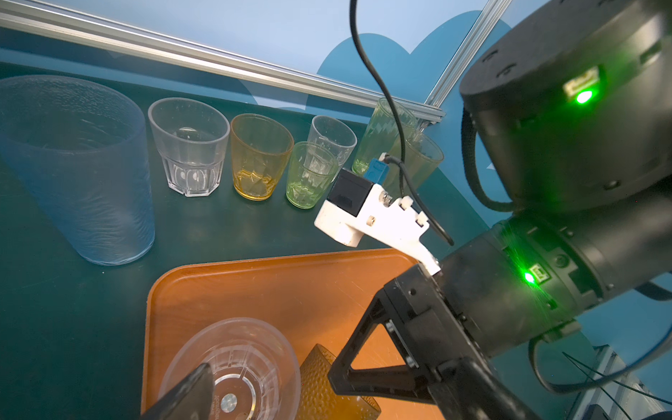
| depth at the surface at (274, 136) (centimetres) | 36.7 |
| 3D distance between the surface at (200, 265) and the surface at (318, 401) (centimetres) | 18.2 |
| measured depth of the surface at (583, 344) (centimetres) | 48.2 |
